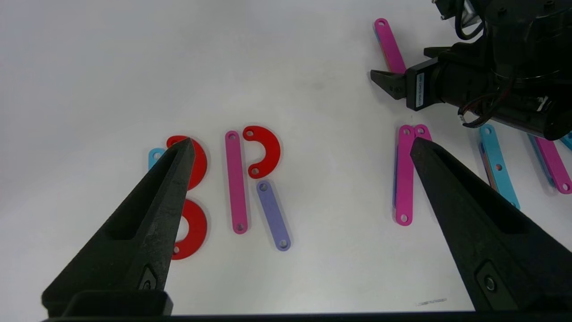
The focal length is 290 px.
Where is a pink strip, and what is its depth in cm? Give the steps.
Location: (233, 137)
Opposite edges: (232, 130), (240, 234)
Size in pixels = sqrt((240 - 232)^2 + (234 - 130)^2) = 104 px
Physical size ≈ 13.0 cm
Depth = focal length * physical size / size in pixels = 290 * 13.0 / 104 = 36.2 cm
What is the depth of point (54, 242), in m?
0.333
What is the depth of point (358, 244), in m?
0.347
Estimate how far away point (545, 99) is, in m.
0.247
